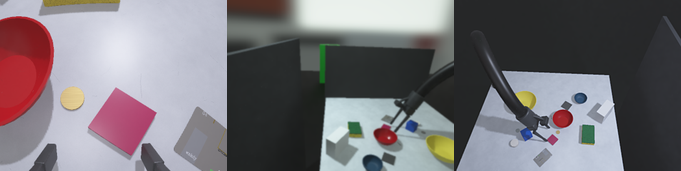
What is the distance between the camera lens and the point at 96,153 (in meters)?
0.143

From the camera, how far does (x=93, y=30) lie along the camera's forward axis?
196 millimetres

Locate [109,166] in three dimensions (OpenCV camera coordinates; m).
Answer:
(-0.003, 0.071, 0.139)

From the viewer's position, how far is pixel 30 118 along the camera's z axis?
15.0 cm

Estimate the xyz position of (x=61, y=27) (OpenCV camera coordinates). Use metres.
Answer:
(-0.063, -0.071, 0.196)

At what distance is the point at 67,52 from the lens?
182 millimetres

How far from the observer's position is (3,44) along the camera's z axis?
0.165 metres

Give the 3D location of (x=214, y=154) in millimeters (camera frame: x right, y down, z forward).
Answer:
(105, 69, 146)

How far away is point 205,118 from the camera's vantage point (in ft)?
0.528

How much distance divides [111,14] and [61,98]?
0.412 ft

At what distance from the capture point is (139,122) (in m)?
0.150

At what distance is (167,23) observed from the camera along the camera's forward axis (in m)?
0.210

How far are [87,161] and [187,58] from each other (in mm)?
155

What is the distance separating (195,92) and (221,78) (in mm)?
49

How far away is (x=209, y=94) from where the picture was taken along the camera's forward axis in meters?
0.173
